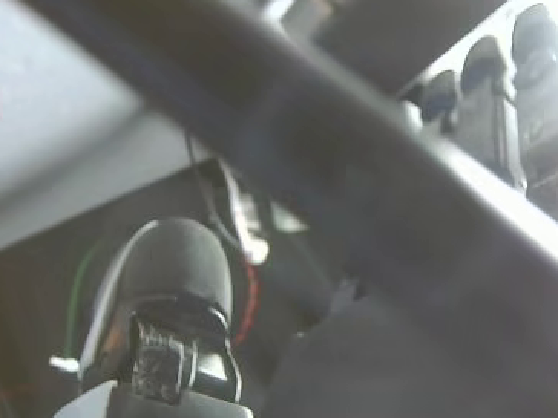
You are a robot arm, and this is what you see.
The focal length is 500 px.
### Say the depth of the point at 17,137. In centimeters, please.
approximately 44.9 cm

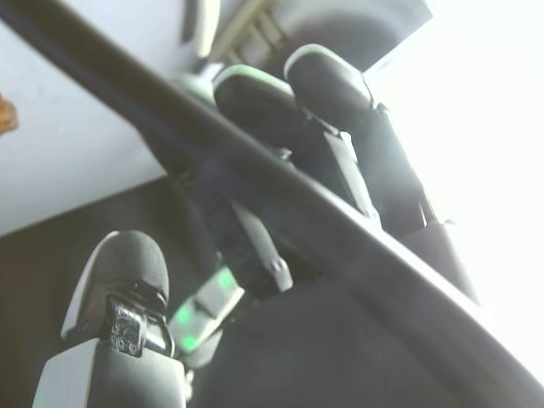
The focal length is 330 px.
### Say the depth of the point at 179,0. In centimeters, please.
approximately 31.4 cm

